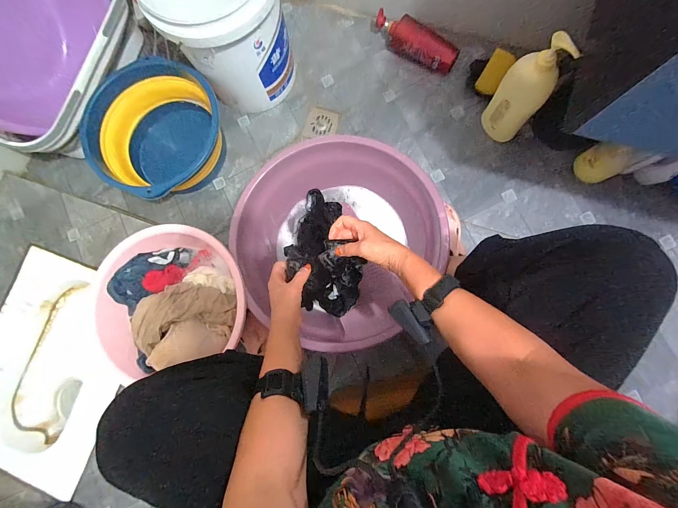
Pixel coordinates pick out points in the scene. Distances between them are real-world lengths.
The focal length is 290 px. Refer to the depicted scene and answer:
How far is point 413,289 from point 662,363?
2.643 ft

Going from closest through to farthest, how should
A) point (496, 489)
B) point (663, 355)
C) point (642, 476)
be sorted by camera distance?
point (642, 476)
point (496, 489)
point (663, 355)

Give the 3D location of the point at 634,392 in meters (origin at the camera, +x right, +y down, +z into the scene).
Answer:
(0.733, 0.343, 0.720)

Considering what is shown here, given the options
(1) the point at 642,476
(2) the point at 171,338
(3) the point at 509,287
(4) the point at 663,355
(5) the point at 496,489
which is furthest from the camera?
(4) the point at 663,355

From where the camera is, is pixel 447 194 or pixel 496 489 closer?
pixel 496 489

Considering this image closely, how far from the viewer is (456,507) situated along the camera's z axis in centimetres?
23.1

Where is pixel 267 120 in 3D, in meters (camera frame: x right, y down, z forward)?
(-0.220, -0.412, 0.899)

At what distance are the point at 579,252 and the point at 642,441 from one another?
8.08 inches

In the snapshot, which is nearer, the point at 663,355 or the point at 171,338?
the point at 171,338

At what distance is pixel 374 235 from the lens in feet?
1.536

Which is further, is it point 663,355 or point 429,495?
point 663,355

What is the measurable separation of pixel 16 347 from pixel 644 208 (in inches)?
69.42

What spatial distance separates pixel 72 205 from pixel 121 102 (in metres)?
0.319

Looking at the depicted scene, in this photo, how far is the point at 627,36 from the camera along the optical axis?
582 mm

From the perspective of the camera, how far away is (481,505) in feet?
0.707

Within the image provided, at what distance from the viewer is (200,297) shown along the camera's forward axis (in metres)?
0.655

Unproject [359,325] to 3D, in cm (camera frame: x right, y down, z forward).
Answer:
(4.5, 15.6, 63.6)

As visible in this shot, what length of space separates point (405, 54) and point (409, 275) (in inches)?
30.17

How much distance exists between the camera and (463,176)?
0.824m

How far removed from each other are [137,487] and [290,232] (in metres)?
0.590

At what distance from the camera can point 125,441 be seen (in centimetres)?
34.5

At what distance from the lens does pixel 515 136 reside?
81.0 centimetres

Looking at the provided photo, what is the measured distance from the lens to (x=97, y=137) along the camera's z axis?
0.782 metres
